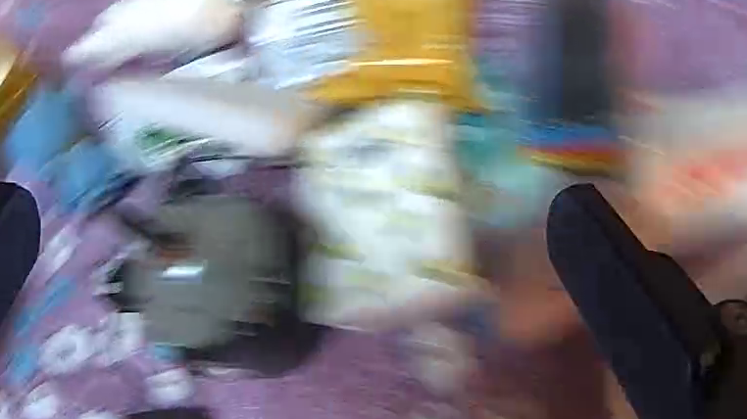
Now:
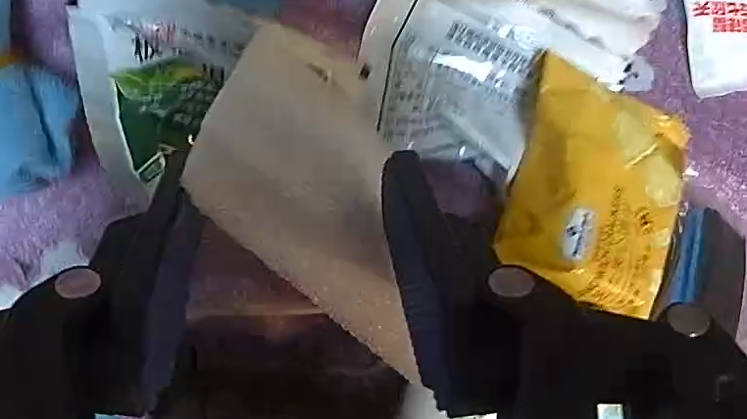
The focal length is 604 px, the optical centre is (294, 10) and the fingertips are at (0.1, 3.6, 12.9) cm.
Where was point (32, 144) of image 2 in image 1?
[97, 167]
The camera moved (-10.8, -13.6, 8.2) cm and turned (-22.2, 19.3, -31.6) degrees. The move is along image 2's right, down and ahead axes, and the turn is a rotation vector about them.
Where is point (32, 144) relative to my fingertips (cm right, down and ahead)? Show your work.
In image 1: (97, 167)
Lens distortion: large, but it mostly cancels out here
Without the rotation = (97, 167) rotated by (22.2, -19.3, 31.6) degrees = (-162, -273)
Shift in y = -273 - 144 = -417 px
Pixels from centre = -273 - 10 = -283 px
Depth = (focal length * move down - pixels from centre * move ahead) / shift = (604 * (-13.6) - (-283) * 8.2) / (-417) = (-8214.4 - (-2320.6)) / (-417) = -5893.8 / (-417) = 14.1 cm
Right of the camera: about -6.7 cm
Down from the camera: about 3.4 cm
From the fingertips = (right, down, depth) - fingertips = (-6.7, 3.4, 14.1) - (0.1, 3.6, 12.9) = (-6.8, -0.2, 1.2) cm
Would closing now pinch that exact spot? no
